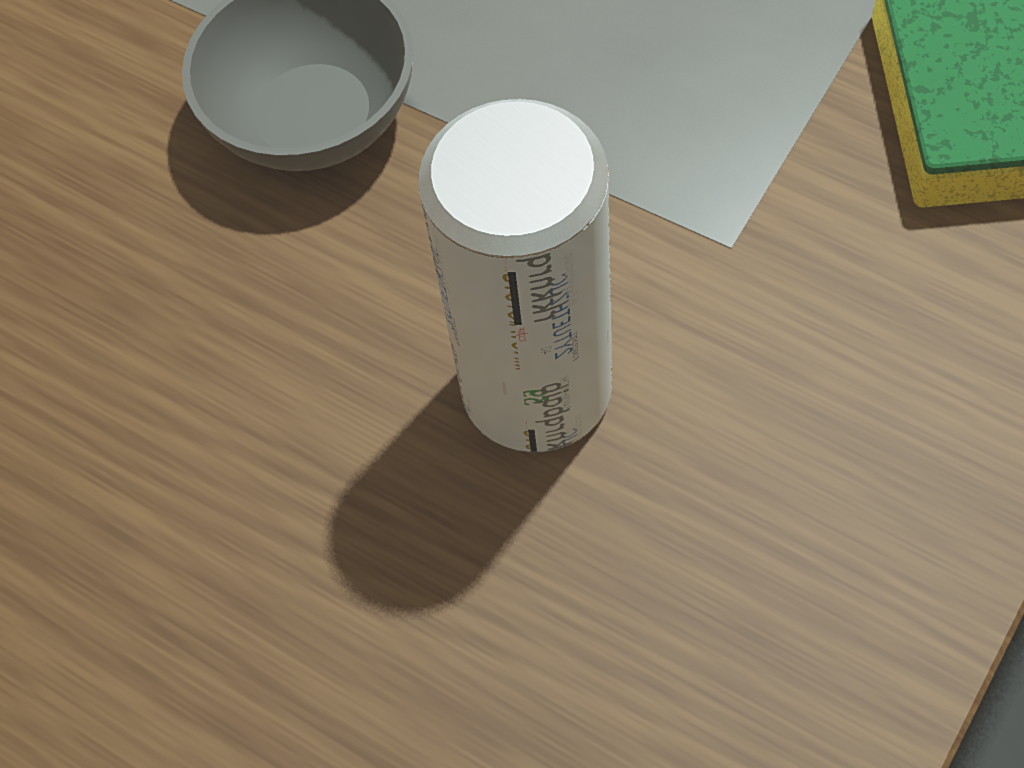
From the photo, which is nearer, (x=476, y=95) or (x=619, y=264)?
(x=619, y=264)

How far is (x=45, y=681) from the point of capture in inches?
19.82

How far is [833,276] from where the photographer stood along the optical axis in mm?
555

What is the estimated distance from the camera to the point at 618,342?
0.55 metres

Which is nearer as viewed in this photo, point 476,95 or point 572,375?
point 572,375

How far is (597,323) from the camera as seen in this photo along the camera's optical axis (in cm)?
47.1

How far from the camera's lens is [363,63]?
604 mm

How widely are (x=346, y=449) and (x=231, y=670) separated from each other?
0.281 feet

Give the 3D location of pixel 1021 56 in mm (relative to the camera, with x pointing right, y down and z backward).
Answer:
(187, -120, -561)

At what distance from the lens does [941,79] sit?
0.56 meters

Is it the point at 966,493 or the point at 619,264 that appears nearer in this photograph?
the point at 966,493

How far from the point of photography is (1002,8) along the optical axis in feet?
1.88

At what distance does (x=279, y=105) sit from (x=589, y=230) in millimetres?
223

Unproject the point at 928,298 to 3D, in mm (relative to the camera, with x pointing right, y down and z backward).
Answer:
(149, -31, -548)

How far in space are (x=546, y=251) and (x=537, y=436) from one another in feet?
0.37

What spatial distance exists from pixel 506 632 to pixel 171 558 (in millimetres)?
118

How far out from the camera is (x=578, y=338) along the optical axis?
18.35 inches
